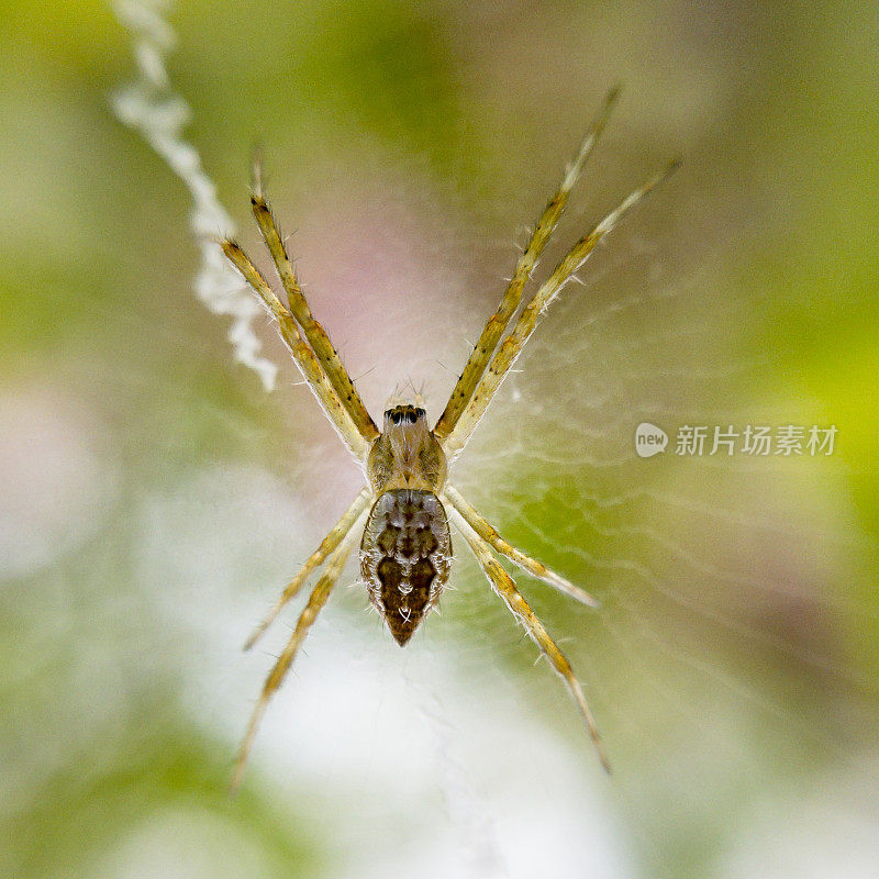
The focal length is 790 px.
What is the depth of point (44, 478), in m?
0.033
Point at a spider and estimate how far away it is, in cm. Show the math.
Position in the image: (418, 452)
Edges: (236, 787), (615, 89)
Apparent span = sqrt((615 - 236)**2 + (787 - 89)**2) = 794 px
Actual span ~ 2.3 cm
Distance = focal length * actual span / apparent span = 790 * 2.3 / 794 = 2.3 cm
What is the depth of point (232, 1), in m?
0.026
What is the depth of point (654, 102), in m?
0.028
